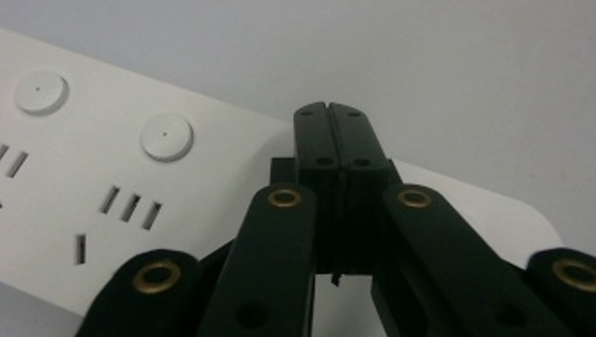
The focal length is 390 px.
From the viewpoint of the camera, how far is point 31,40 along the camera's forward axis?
0.125m

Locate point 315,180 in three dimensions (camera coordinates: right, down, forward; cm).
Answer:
(0.4, 0.2, 8.3)

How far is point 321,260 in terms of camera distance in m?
0.087

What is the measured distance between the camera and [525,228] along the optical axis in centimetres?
10.6

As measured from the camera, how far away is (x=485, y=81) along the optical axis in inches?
6.24

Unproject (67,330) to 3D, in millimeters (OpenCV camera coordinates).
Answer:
(-72, 51, 122)

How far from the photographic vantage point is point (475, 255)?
0.062 meters

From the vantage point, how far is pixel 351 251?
0.087m

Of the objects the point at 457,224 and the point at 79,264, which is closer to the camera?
the point at 457,224

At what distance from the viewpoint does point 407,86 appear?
6.18 inches

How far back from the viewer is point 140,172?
4.30 inches

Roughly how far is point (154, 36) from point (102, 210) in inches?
3.52

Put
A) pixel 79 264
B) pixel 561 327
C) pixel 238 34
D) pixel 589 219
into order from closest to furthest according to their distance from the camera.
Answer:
pixel 561 327, pixel 79 264, pixel 589 219, pixel 238 34

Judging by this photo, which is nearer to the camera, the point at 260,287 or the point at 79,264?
the point at 260,287

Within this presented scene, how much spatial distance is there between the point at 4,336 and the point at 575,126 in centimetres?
21.4

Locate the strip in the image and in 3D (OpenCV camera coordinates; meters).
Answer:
[56, 203], at (-0.066, 0.009, 0.106)

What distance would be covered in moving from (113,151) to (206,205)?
0.105 ft
